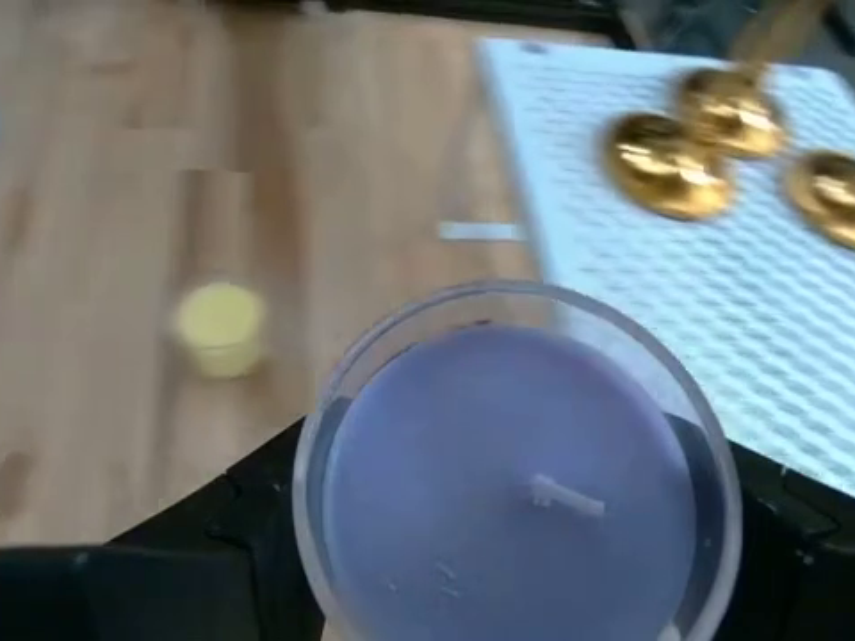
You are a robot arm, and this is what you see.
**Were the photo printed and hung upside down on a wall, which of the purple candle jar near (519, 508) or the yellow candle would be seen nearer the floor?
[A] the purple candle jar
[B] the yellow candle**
B

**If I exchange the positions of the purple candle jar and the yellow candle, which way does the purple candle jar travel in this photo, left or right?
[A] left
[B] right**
A

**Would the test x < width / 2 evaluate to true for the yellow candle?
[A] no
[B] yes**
B

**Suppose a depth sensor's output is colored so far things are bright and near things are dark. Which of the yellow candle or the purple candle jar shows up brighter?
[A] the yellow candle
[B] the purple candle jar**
A

